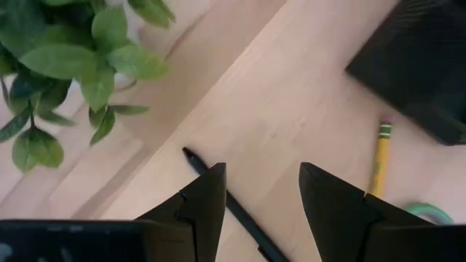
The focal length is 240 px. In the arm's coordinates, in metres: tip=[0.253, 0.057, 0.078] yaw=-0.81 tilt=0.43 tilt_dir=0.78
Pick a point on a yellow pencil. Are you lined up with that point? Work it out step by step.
Yellow pencil: at (378, 160)
Spot straight below the gripper: (248, 165)
Offset right in the image: about 0.107 m
Offset up in the image: about 0.004 m
Image right, in the arm's axes = (cos(yaw), sin(yaw)) = (cos(-0.81), sin(-0.81)) = (0.689, -0.724)
Image up, in the arm's axes = (-sin(yaw), cos(yaw)) = (0.724, 0.689)
Move = offset right * image right + offset up * image up = 0.107 * (0.689, -0.724) + 0.004 * (0.724, 0.689) = (0.077, -0.075) m
New position = tip + move = (0.253, 0.057) + (0.077, -0.075) = (0.330, -0.018) m
Distance to move = sqrt(0.077^2 + (-0.075)^2) = 0.107 m
Lined up (within 0.02 m)? 0.107 >= 0.02, so no
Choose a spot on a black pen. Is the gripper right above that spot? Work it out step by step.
Black pen: at (233, 211)
Spot straight below the gripper: (248, 165)
Offset right in the image: about -0.013 m
Offset up in the image: about -0.038 m
Image right, in the arm's axes = (cos(yaw), sin(yaw)) = (cos(-0.81), sin(-0.81)) = (0.689, -0.724)
Image up, in the arm's axes = (-sin(yaw), cos(yaw)) = (0.724, 0.689)
Move = offset right * image right + offset up * image up = -0.013 * (0.689, -0.724) + (-0.038) * (0.724, 0.689) = (-0.036, -0.017) m
New position = tip + move = (0.253, 0.057) + (-0.036, -0.017) = (0.217, 0.040) m
Distance to move = sqrt((-0.036)^2 + (-0.017)^2) = 0.040 m
Lined up (within 0.02 m)? 0.040 >= 0.02, so no
